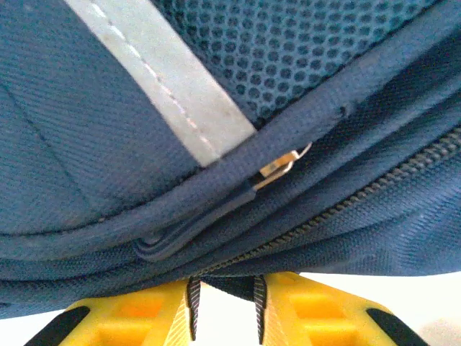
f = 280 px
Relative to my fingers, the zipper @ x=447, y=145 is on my right.
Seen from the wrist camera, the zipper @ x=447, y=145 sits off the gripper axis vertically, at 5.4 centimeters up.
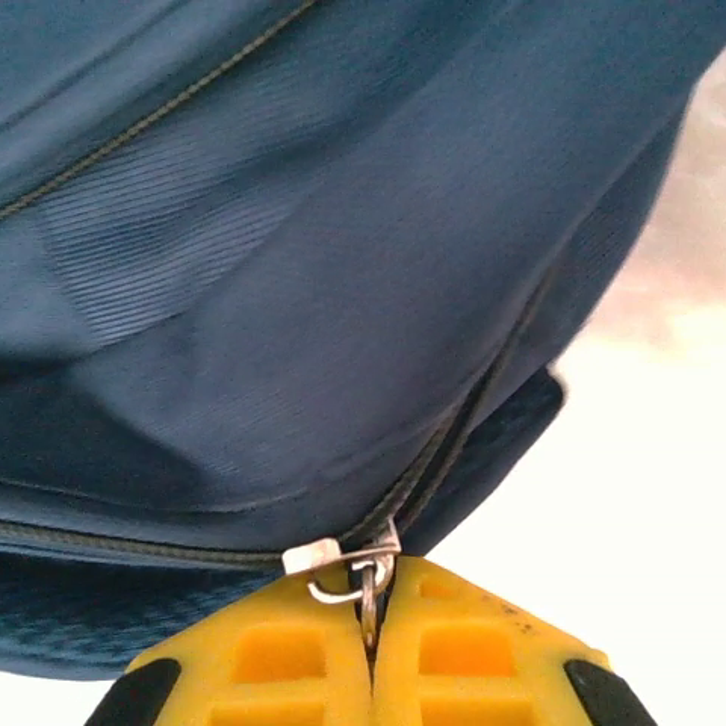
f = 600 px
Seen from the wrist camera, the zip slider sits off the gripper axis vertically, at 1.1 centimeters up.
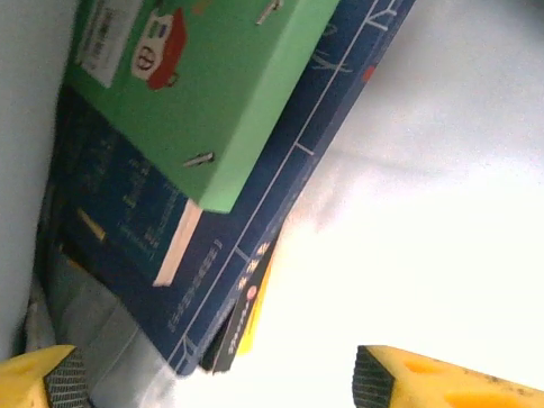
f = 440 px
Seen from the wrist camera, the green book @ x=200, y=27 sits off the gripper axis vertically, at 5.8 centimeters up.
